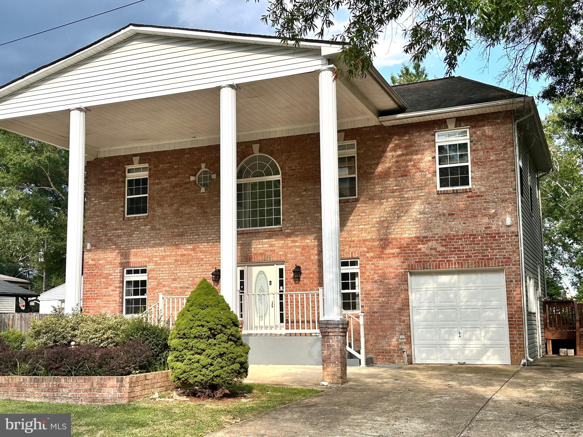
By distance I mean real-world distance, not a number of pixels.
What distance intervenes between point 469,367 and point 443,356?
109cm

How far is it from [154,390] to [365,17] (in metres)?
6.88

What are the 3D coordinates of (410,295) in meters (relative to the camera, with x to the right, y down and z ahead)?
(2.95, 1.90, 14.62)

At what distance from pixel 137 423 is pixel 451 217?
31.1 ft

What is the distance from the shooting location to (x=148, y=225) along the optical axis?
1766 centimetres

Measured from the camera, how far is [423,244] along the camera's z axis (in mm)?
14508

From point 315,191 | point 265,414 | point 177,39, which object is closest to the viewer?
point 265,414

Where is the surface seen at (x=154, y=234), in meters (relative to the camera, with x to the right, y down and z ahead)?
(-4.07, 0.47, 17.53)

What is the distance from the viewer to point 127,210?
18.2m

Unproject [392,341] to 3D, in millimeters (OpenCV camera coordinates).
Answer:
(2483, 3045, 14555)

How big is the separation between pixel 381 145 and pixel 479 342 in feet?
17.8

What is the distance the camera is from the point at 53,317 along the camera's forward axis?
11.3 metres

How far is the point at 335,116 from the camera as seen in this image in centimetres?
1173

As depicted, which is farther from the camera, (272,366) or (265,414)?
(272,366)

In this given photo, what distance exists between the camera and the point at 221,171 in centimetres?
1239

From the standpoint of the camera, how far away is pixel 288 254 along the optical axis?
16000mm

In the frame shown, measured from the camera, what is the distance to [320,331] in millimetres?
10875

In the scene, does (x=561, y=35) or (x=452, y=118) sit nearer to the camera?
(x=561, y=35)

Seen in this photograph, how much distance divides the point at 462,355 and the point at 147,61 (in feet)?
33.2

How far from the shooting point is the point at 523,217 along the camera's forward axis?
15.2m

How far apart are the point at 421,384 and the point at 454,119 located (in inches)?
273

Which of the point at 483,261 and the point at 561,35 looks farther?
the point at 483,261

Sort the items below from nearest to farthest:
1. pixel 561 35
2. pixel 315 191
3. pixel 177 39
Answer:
pixel 561 35
pixel 177 39
pixel 315 191
